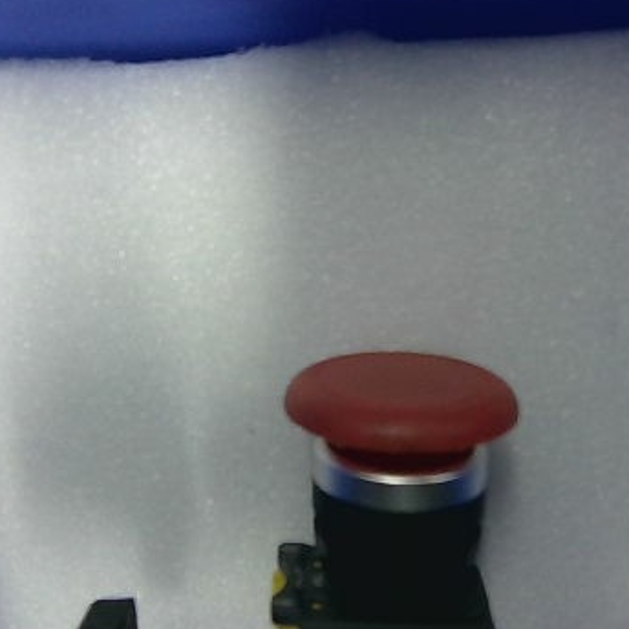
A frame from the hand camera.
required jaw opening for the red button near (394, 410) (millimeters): 36
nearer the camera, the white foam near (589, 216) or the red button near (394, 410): red button
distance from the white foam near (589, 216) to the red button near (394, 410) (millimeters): 58
